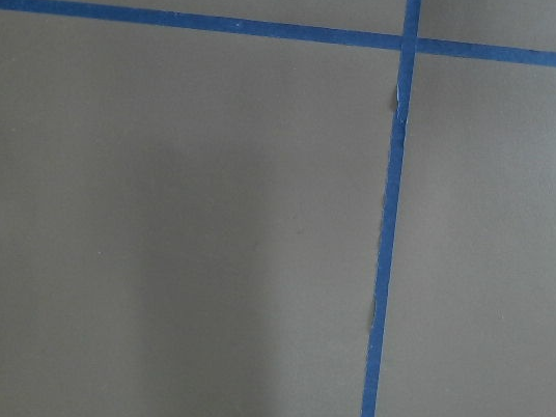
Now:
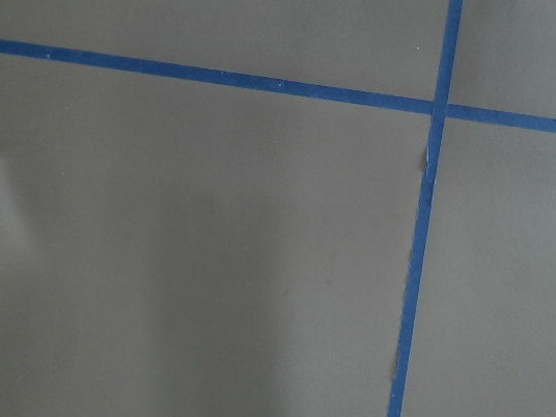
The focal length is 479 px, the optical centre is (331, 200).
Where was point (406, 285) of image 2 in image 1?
[380, 232]
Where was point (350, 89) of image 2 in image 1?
[312, 26]
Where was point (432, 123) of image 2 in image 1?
[401, 60]
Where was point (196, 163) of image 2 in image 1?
[154, 112]
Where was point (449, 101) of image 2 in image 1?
[419, 34]
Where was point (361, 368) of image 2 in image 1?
[338, 320]
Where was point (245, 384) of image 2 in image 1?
[218, 341]
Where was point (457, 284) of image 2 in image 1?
[434, 229]
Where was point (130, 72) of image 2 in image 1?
[78, 17]
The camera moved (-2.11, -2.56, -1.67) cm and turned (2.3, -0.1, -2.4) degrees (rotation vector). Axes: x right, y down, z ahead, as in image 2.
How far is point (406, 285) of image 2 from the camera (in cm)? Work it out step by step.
Same point in image 1: (380, 232)
Lens distortion: small
Corrected for the turn = (380, 232) rotated by (-2.3, 0.1, 2.4) degrees = (379, 253)
Disparity in y = 253 - 285 = -32 px
Pixels from centre = 253 - 200 = 53 px
Depth = (focal length * move down - pixels from centre * move ahead) / disparity = (479 * (-2.56) - 53 * (-1.67)) / (-32) = (-1226.24 - (-88.51)) / (-32) = -1137.73 / (-32) = 35.6 cm
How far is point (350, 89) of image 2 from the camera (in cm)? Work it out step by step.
Same point in image 1: (312, 26)
Lens distortion: small
Corrected for the turn = (312, 26) rotated by (-2.3, 0.1, 2.4) degrees = (320, 47)
Disparity in y = 47 - 89 = -42 px
Pixels from centre = 47 - 200 = -153 px
Depth = (focal length * move down - pixels from centre * move ahead) / disparity = (479 * (-2.56) - (-153) * (-1.67)) / (-42) = (-1226.24 - 255.51) / (-42) = -1481.75 / (-42) = 35.3 cm
